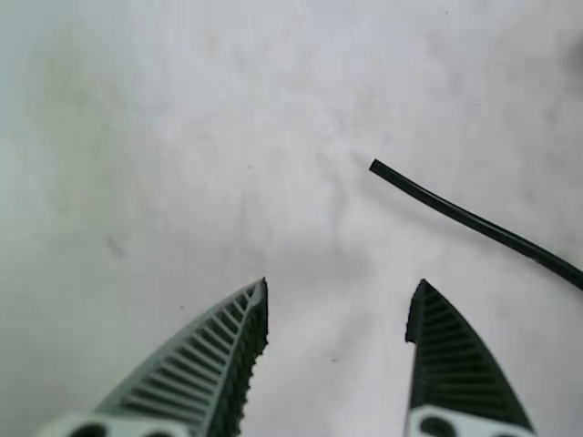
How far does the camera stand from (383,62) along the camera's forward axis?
5.04 inches

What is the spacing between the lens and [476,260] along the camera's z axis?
0.427 ft

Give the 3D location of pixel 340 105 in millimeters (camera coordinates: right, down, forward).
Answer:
(18, -34, 131)

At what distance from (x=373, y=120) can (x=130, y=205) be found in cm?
8.6

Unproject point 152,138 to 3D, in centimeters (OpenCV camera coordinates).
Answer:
(-4.3, -2.5, 13.9)

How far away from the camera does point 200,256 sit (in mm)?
141

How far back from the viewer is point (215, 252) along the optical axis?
0.459ft

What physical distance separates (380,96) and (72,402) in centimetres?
15.1

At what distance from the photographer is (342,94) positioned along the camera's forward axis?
0.130 meters

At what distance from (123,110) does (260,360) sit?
9.6 cm

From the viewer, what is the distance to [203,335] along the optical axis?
99 millimetres

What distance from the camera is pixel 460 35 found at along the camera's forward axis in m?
0.125

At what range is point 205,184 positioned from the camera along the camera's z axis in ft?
0.454

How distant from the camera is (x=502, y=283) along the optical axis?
0.130 metres

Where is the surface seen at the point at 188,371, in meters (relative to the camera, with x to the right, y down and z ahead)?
(-0.020, 0.034, 0.090)

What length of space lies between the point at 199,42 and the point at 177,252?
0.229 ft

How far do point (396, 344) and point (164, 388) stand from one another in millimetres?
79

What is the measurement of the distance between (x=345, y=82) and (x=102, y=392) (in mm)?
136
